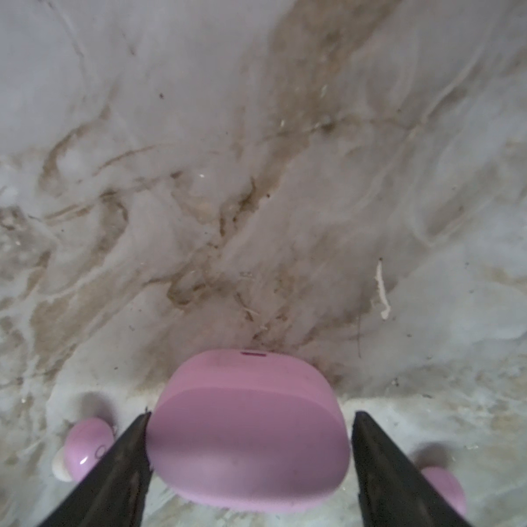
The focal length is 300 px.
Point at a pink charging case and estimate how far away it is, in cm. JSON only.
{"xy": [246, 434], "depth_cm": 8.2}
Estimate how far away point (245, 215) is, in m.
0.093
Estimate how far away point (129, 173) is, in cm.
9.2
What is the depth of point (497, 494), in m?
0.113
